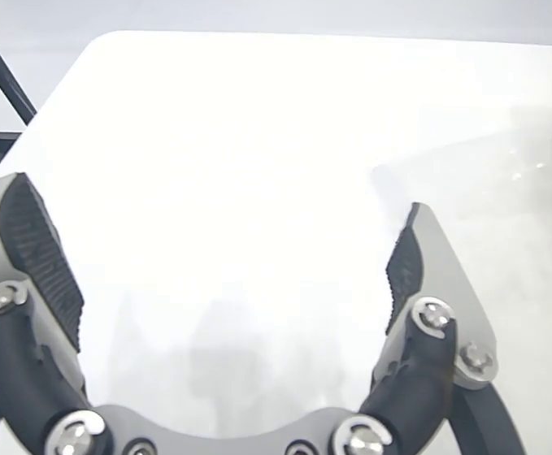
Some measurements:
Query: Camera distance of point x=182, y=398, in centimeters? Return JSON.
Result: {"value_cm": 20.1}
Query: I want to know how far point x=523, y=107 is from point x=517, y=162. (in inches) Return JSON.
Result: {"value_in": 2.2}
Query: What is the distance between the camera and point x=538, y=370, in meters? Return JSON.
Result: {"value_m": 0.209}
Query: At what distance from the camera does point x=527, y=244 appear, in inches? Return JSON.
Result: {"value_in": 9.6}
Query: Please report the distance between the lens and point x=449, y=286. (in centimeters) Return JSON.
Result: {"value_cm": 10.3}
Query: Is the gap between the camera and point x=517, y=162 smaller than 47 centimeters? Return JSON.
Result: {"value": true}
